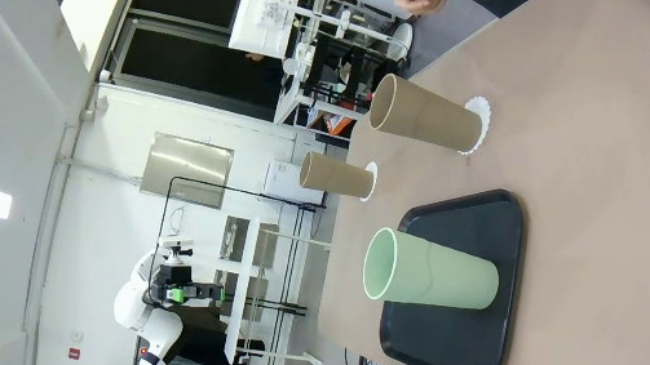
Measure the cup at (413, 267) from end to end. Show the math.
Physical span ≈ 17.5 cm
Endpoints: (364, 262), (498, 277)
Apparent span = √((498 - 364)² + (277 - 262)²) = 135 px
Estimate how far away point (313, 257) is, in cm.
433.9
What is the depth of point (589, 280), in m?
0.417
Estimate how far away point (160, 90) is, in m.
4.432
